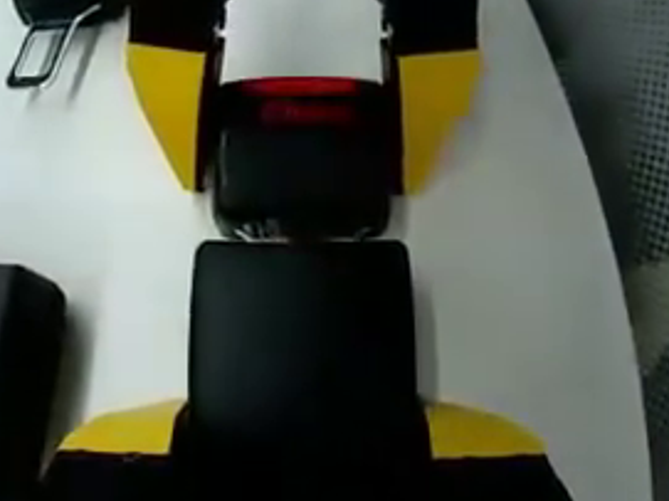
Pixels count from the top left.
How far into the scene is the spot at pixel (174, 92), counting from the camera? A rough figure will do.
About 13 centimeters
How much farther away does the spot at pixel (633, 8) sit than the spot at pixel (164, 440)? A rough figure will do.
About 8 centimeters
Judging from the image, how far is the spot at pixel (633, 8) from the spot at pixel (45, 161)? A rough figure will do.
About 23 centimeters
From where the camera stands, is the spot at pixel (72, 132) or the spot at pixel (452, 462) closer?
The spot at pixel (452, 462)
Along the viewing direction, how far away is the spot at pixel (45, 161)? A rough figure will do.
About 16 centimeters
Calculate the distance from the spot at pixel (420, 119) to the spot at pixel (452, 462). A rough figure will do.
About 9 centimeters
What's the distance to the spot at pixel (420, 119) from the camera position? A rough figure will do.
About 14 centimeters
